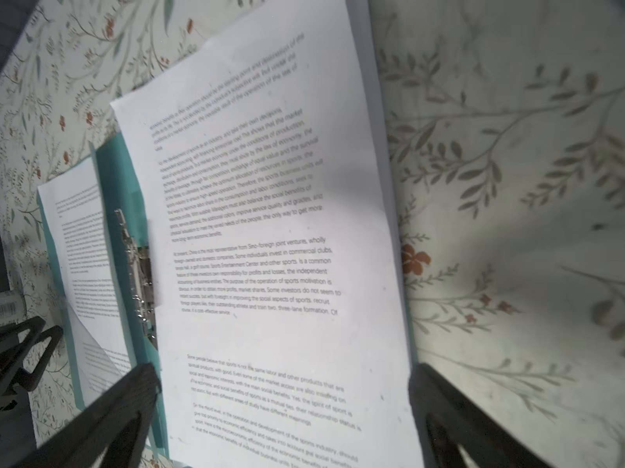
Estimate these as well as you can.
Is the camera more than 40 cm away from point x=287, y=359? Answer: No
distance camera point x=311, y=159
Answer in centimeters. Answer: Close to 14.8 cm.
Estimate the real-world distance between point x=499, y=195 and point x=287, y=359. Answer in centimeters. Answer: The distance is about 14.0 cm.
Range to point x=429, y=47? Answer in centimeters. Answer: About 11.9 cm from the camera.
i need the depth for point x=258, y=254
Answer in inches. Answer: Approximately 6.7 in.
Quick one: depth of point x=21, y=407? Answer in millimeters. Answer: I'd estimate 513 mm.
